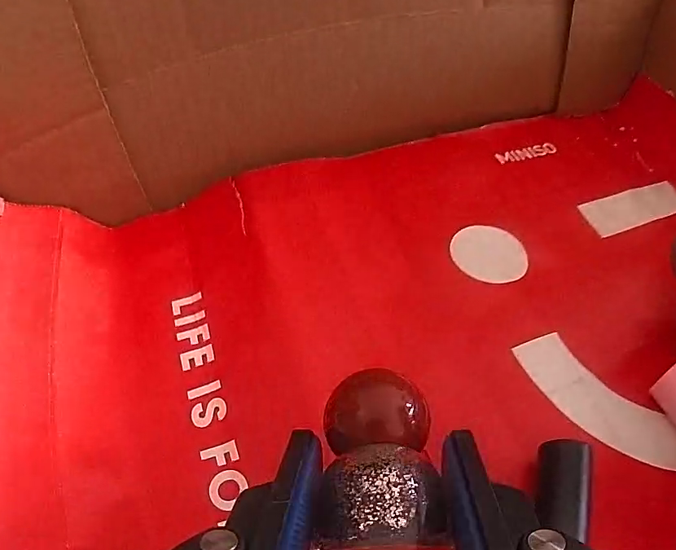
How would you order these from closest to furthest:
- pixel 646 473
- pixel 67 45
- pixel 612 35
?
1. pixel 646 473
2. pixel 67 45
3. pixel 612 35

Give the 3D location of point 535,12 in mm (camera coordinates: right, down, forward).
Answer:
(88, -124, 198)

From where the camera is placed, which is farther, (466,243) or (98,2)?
(466,243)

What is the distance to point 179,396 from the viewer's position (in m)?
0.161

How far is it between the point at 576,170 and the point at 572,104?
0.049 meters

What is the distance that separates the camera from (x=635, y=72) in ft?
0.785

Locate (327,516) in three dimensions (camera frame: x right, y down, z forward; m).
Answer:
(-0.003, 0.049, 0.094)

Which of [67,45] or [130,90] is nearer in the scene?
[67,45]

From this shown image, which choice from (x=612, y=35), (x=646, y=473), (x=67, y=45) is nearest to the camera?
(x=646, y=473)

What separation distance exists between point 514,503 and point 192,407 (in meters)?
0.110

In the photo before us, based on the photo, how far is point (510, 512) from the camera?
8.1 cm

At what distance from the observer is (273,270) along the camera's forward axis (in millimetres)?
187

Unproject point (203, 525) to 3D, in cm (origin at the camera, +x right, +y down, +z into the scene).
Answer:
(-4.1, 7.3, 13.2)

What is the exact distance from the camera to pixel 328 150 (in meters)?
0.228

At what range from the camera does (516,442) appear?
14.0 centimetres

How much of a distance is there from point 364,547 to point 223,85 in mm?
171

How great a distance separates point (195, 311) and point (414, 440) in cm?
10.6

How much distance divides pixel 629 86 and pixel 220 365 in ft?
0.877

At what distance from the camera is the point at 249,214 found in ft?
0.674

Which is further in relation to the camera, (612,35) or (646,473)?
(612,35)

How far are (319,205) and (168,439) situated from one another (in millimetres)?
110

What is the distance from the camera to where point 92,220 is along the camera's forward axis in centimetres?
20.7

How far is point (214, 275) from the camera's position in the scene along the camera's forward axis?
192 mm
